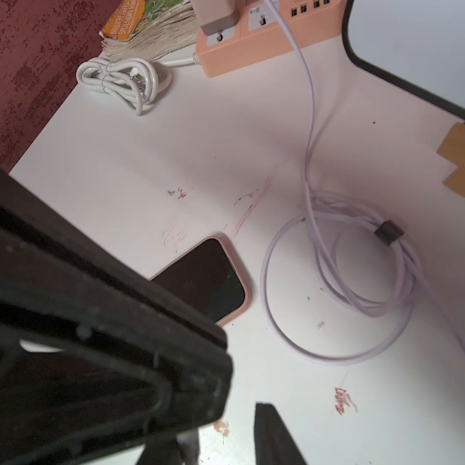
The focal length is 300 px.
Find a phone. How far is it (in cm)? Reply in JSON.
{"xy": [204, 277], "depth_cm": 27.4}
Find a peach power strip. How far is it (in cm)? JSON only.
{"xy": [309, 6], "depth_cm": 30.5}
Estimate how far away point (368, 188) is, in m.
0.253
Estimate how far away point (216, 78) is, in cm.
37.1
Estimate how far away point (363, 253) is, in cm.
23.8
